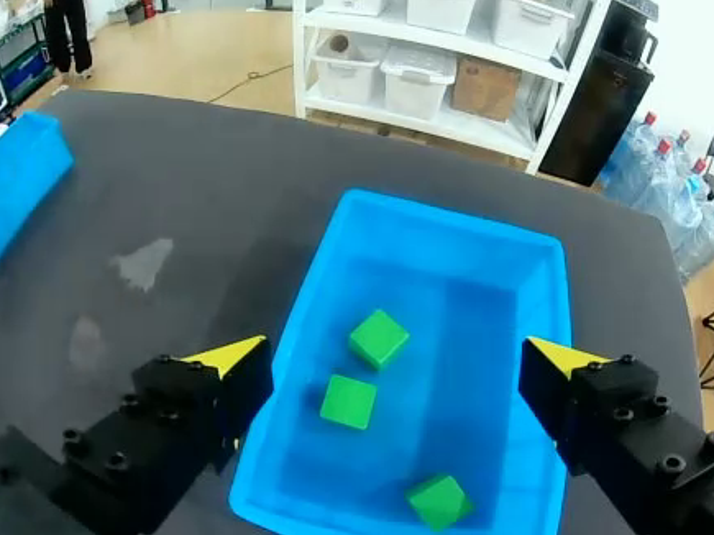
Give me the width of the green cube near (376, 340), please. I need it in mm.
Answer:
About 31mm
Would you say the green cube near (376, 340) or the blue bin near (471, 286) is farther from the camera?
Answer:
The blue bin
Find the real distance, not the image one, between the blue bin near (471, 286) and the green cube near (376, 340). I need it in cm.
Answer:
About 10.1cm
